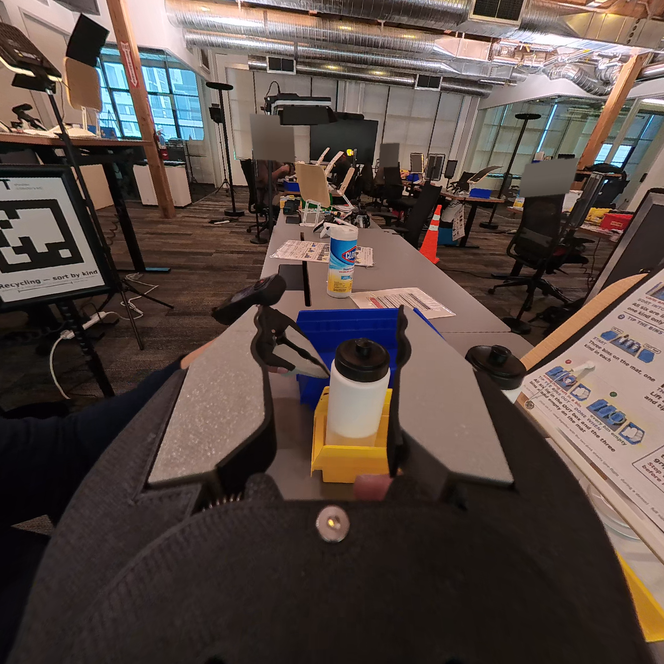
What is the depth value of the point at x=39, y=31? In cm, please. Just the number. 378
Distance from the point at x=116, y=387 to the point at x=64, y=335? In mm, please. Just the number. 485
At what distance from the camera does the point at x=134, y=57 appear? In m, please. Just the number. 3.72
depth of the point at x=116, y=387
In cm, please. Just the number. 153
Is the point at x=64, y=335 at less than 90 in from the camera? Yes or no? Yes
